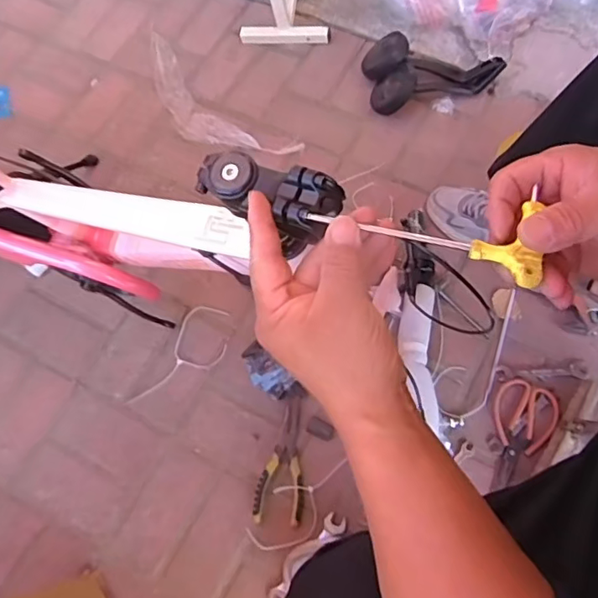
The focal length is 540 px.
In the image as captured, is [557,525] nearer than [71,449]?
Yes

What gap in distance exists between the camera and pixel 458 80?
1.06 m

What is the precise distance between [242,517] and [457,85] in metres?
0.90

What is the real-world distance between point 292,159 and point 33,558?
0.79m

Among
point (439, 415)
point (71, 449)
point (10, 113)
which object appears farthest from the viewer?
point (10, 113)

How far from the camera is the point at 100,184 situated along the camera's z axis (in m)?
1.10

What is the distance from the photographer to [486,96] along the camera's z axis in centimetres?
105.6

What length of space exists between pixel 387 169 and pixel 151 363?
1.860 feet

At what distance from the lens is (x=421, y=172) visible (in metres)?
1.02

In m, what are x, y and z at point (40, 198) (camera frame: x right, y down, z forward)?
(-0.301, -0.119, 0.663)

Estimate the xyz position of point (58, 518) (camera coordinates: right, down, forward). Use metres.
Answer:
(-0.369, 0.340, 0.886)

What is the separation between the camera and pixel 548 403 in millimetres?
829

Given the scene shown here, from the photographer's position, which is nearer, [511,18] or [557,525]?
[557,525]

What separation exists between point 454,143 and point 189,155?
53.0cm

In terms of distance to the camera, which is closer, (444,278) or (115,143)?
(444,278)

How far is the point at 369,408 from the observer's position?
31.6 centimetres

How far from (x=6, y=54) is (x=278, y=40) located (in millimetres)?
622

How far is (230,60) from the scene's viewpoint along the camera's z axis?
1184 mm

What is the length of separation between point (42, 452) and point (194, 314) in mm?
322

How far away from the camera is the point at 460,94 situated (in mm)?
1057

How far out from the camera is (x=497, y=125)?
103.3 centimetres

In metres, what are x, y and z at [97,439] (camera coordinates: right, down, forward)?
(-0.327, 0.231, 0.930)

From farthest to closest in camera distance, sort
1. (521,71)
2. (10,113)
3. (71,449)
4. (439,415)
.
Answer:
(10,113) → (521,71) → (71,449) → (439,415)
